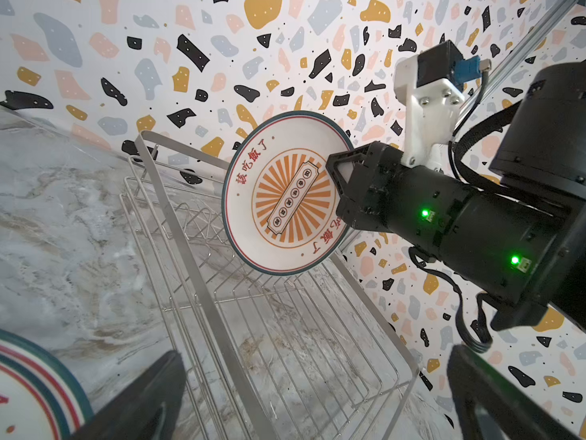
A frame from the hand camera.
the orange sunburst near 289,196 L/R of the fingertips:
left
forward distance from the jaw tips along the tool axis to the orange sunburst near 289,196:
22.9 cm
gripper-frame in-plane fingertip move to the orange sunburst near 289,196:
left by 2.7 cm and down by 3.9 cm
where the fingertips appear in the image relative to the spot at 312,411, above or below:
above
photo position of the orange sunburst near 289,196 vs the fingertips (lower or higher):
higher
